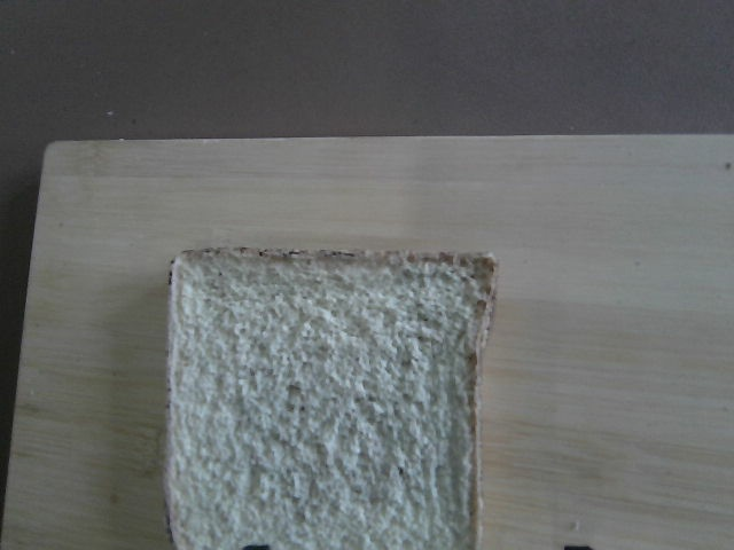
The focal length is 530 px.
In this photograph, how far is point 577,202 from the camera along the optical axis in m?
0.172

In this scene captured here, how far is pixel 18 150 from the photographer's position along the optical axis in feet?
0.786

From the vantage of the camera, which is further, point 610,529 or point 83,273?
point 83,273

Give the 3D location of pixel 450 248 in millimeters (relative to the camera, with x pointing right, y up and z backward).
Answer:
(28, 9, -179)

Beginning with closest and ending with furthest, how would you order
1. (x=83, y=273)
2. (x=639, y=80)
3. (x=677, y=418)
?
(x=677, y=418), (x=639, y=80), (x=83, y=273)

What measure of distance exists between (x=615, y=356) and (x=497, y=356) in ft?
0.116

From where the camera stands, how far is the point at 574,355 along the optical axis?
0.165m

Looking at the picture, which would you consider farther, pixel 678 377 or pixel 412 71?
pixel 412 71

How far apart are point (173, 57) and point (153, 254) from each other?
0.284ft

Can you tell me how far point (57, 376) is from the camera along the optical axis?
0.699 ft

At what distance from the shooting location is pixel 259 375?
0.599 ft

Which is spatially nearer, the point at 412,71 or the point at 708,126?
the point at 708,126

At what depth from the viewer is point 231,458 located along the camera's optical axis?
182 mm

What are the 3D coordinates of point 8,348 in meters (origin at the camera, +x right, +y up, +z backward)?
(-0.156, -0.033, -0.228)

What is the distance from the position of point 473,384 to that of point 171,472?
110 millimetres

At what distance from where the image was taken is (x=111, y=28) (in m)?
0.236

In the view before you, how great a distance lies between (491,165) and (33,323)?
193mm

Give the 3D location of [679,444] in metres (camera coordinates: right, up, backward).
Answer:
(0.092, -0.050, -0.156)

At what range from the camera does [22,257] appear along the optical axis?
0.232 metres

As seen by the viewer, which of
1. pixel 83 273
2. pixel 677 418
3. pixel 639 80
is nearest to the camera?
pixel 677 418

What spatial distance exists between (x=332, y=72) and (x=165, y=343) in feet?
0.402

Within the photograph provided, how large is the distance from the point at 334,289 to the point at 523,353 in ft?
0.213

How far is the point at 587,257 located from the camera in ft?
0.554
